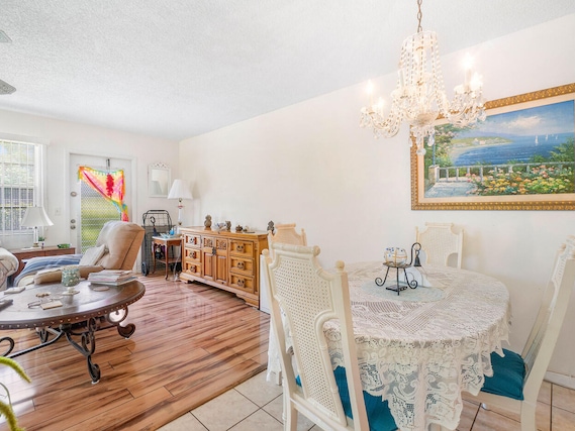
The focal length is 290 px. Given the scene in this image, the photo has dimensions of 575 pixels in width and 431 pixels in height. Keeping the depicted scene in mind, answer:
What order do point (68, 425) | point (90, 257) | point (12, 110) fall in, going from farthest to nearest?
point (12, 110) > point (90, 257) > point (68, 425)

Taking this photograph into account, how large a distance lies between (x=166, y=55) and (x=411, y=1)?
1.97 metres

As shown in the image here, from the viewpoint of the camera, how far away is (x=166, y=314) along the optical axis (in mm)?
3204

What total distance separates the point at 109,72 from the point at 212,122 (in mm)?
1809

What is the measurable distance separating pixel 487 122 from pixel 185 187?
14.4 ft

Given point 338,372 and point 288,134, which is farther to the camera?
point 288,134

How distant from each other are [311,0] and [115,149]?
438 cm

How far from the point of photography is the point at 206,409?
1755mm

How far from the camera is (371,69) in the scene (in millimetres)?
2801

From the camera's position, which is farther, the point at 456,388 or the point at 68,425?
the point at 68,425

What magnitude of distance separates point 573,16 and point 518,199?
4.27 feet

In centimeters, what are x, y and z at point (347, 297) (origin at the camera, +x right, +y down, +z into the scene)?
(21, 29, 102)

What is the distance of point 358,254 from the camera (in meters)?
3.11

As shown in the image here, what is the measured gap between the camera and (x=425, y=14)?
207cm

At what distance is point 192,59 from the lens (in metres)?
2.56

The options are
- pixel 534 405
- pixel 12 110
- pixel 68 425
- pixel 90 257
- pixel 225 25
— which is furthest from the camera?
pixel 12 110

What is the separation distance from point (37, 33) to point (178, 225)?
3938 millimetres

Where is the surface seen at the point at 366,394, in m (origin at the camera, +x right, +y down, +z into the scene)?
(0.34, 0.77, 1.25)

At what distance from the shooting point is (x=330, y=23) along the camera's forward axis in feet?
6.99

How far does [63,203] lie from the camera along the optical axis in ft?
14.2

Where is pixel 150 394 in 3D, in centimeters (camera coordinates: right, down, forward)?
(-92, 119, 186)

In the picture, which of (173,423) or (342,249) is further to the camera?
(342,249)

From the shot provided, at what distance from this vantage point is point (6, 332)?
2.69 metres
